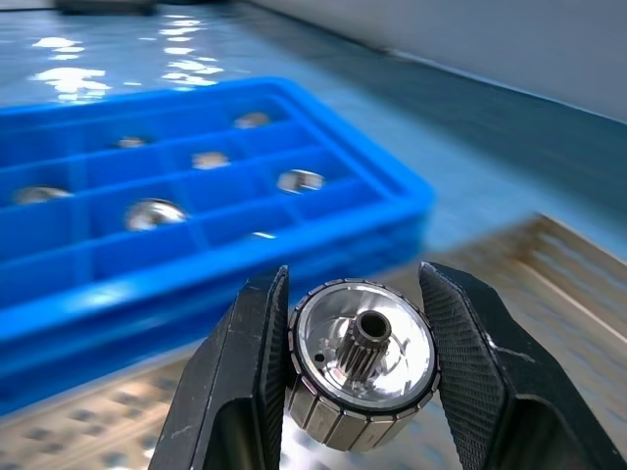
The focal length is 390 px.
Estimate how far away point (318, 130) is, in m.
0.296
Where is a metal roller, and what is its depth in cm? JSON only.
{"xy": [362, 347], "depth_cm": 7.6}
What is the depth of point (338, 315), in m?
0.090
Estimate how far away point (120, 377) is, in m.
0.160
